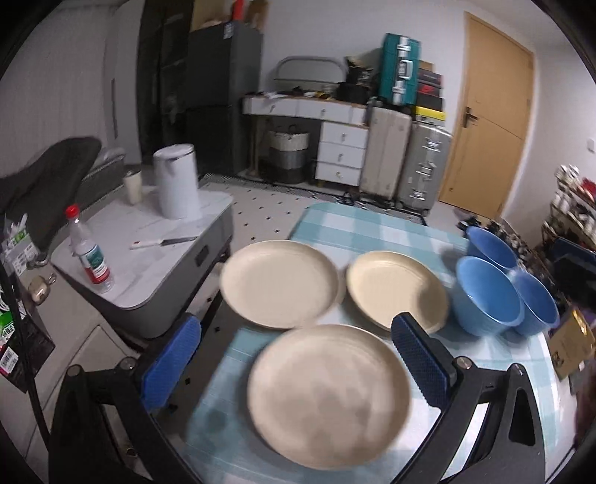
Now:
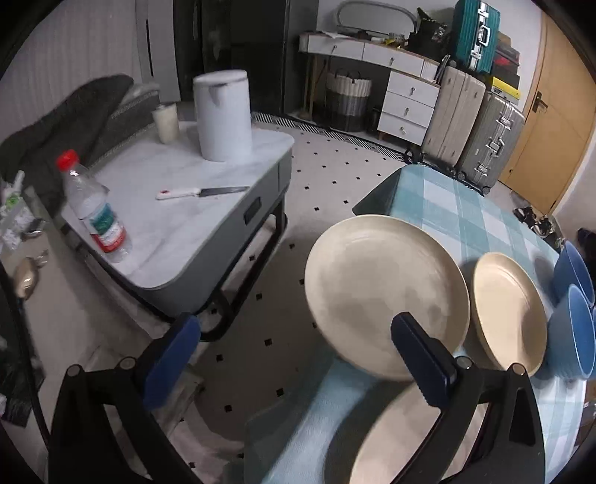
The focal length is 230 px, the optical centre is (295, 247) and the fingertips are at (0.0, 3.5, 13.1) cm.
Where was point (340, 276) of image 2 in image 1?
[246, 279]
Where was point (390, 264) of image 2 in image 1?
[283, 270]
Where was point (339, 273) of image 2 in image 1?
[245, 277]
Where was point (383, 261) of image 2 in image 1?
[277, 268]
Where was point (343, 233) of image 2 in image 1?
[248, 254]
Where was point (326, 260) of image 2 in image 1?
[236, 271]
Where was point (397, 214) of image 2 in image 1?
[294, 239]
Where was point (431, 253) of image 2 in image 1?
[313, 259]
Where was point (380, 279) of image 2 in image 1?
[273, 278]
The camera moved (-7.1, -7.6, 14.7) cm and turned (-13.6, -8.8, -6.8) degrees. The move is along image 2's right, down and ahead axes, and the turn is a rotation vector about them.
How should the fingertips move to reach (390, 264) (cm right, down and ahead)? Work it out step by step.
In image 1: (283, 270)
Lens distortion: too large to triangulate
Depth by eye ≈ 24.8 cm
Right of the camera ≈ 11.0 cm
Down from the camera ≈ 1.9 cm
From the fingertips = (right, down, depth) - fingertips = (11.0, 1.9, 24.8) - (0.0, 3.5, 13.1) = (11.0, -1.6, 11.7) cm
Between the fingers? no
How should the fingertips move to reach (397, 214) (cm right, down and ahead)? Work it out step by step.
In image 1: (294, 239)
Lens distortion: too large to triangulate
Depth by eye ≈ 31.9 cm
Right of the camera ≈ 15.3 cm
Down from the camera ≈ -5.0 cm
From the fingertips = (right, down, depth) - fingertips = (15.3, -5.0, 31.9) - (0.0, 3.5, 13.1) = (15.3, -8.5, 18.8) cm
Between the fingers? no
